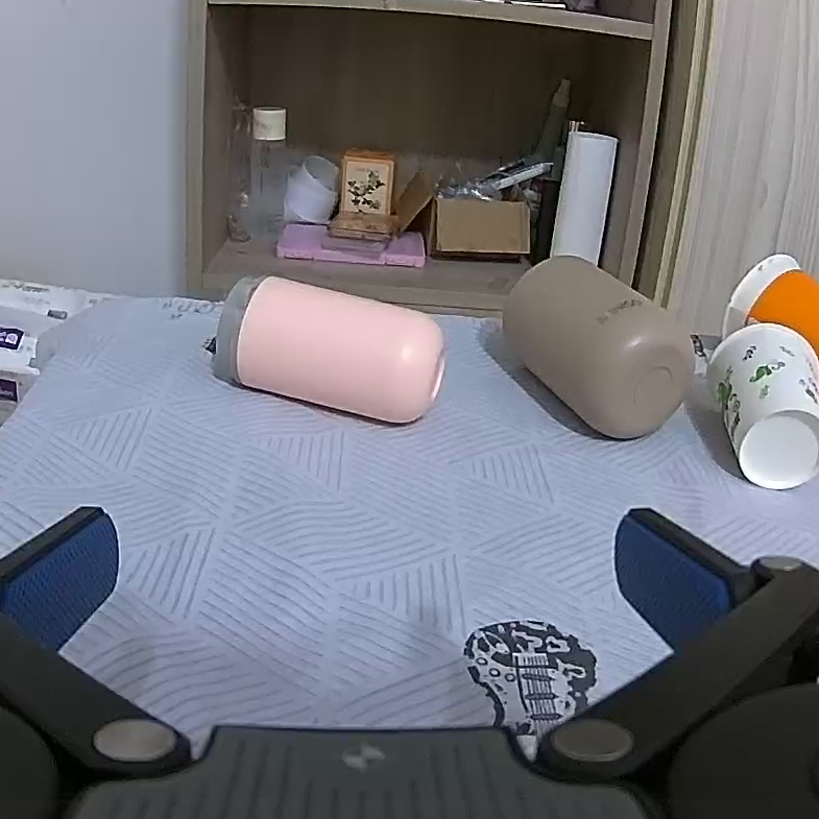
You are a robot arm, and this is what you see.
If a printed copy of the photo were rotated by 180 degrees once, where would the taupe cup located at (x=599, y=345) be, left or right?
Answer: left
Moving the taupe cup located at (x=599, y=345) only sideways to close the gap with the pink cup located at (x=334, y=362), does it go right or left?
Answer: left
